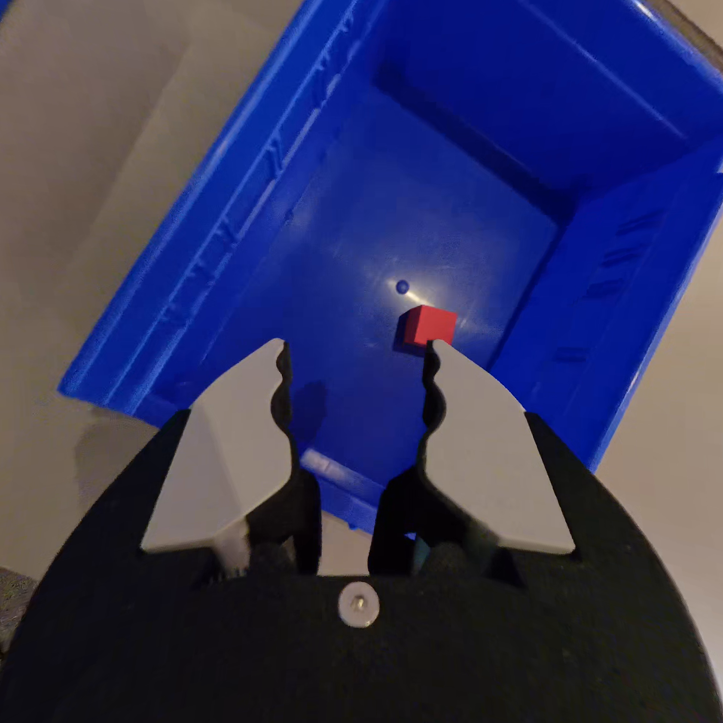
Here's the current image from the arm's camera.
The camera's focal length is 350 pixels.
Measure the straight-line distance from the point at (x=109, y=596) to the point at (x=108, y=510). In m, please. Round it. 0.02
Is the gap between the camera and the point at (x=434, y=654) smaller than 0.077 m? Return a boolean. True
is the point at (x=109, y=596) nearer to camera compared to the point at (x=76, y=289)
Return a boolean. True
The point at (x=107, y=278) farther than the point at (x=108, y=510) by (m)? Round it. 0.15
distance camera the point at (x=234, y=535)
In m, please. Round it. 0.06
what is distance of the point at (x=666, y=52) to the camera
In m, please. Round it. 0.18
